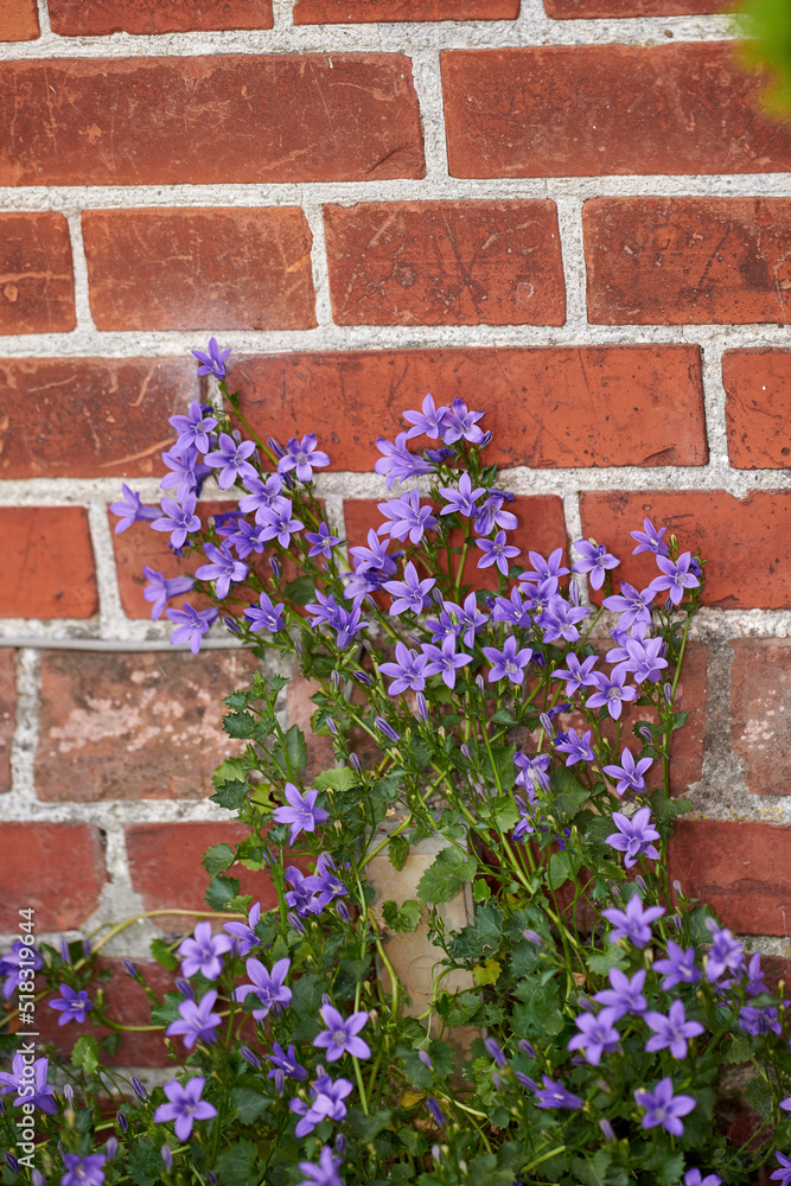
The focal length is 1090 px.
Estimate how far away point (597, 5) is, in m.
0.478
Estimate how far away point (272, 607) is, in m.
0.499
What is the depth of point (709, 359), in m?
0.498
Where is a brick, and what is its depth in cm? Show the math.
Position in the image: (511, 396)
Endpoints: (230, 382), (700, 407)
Apparent size = √((700 − 230)² + (407 − 382)²) = 471 px
Physical size ≈ 22.0 cm
Distance from the camera = focal length × physical size / apparent size = 1090 × 22.0 / 471 = 50.9 cm
